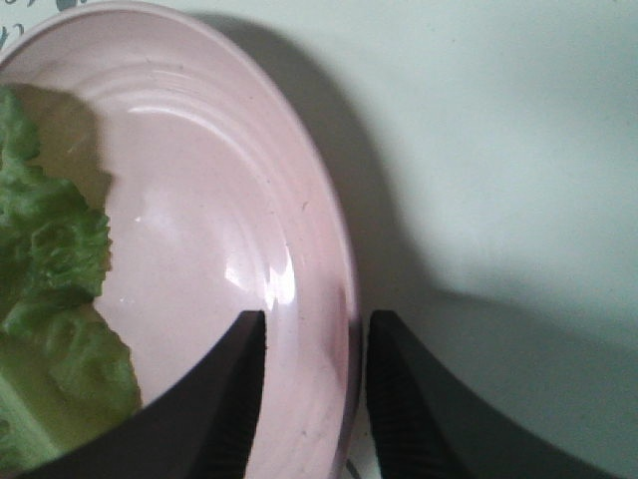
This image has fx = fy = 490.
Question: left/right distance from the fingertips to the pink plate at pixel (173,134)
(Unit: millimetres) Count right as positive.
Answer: -53

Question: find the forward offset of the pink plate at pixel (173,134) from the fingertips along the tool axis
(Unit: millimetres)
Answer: 85

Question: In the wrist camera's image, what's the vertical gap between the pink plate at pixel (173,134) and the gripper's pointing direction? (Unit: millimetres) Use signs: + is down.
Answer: -36

